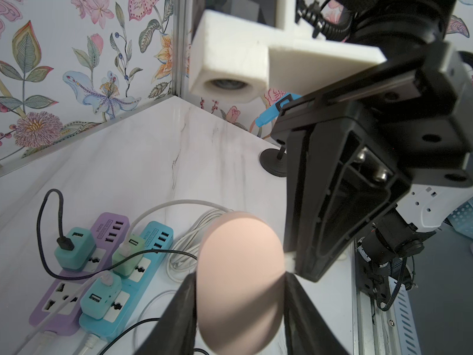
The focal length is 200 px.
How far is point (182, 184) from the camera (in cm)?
48.2
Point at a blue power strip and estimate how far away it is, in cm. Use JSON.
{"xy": [108, 327], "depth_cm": 25.3}
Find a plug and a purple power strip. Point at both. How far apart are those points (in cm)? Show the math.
Plug: at (77, 247), depth ~ 26.4 cm
Purple power strip: at (110, 227), depth ~ 33.8 cm
Offset in the image plane ~ 0.7 cm
Depth offset = 33.8 - 26.4 = 7.4 cm
Total distance = sqrt(offset in the image plane**2 + depth offset**2) = sqrt(0.7**2 + 7.4**2) = 7.4 cm
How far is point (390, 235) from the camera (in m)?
0.392
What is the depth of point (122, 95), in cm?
61.0
